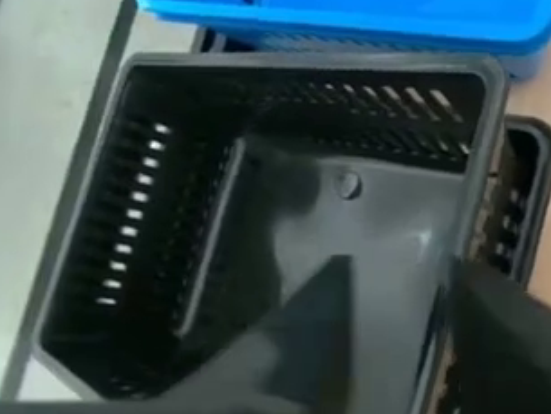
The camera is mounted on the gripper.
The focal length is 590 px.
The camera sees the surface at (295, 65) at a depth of 17 centimetres.
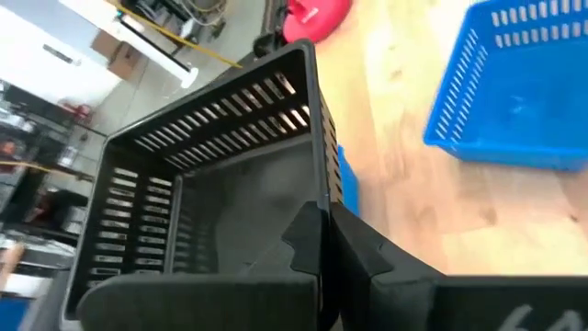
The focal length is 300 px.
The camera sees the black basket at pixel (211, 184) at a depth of 20 centimetres.
